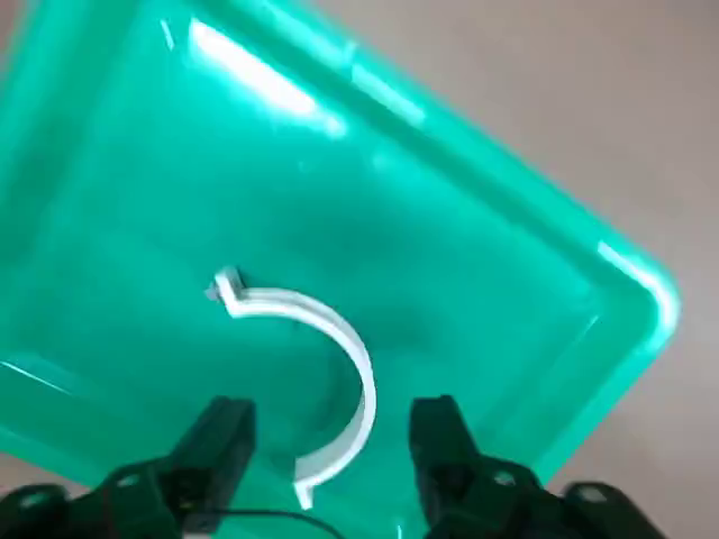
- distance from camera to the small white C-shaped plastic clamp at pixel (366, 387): 23.6cm.
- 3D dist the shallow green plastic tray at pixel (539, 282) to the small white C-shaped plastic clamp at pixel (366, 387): 11.5cm.
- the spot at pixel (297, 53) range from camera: 19.2cm.
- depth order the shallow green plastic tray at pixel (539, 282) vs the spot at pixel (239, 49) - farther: The shallow green plastic tray at pixel (539, 282).
